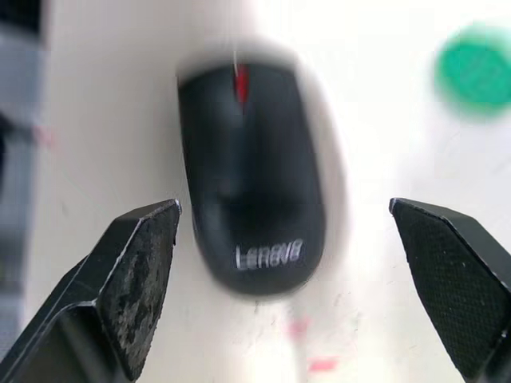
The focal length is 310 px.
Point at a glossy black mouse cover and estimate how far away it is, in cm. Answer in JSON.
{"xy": [258, 207], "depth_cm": 12.9}
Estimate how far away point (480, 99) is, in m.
0.171
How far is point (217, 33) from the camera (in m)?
0.177
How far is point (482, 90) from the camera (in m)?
0.172
